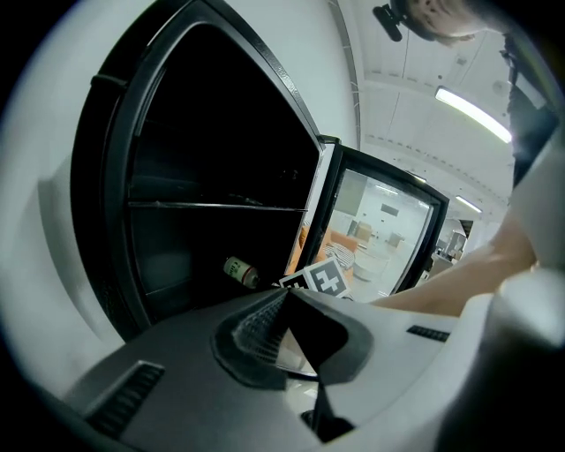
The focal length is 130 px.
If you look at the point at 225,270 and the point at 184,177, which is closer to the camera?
the point at 184,177

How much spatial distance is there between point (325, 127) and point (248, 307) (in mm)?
1445

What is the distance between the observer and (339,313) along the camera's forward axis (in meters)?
0.062

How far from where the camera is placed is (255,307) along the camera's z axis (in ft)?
0.229

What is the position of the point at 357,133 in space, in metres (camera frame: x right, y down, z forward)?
(1.689, -2.102, 2.501)

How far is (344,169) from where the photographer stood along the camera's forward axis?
296mm

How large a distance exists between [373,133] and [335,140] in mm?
3431

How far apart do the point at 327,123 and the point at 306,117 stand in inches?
48.30

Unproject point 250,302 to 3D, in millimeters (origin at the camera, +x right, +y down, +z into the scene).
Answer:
(-21, 48, 74)

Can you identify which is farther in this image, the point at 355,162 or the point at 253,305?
the point at 355,162

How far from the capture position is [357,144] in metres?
2.912

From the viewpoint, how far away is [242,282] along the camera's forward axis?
0.351 m

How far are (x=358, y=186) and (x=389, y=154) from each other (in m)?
3.961

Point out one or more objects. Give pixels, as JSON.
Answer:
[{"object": "shelf", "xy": [212, 206]}]

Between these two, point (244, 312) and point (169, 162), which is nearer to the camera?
point (244, 312)

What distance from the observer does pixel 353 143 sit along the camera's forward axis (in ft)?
8.394

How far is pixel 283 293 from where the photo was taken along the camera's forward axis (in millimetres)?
94

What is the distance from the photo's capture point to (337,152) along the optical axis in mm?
277
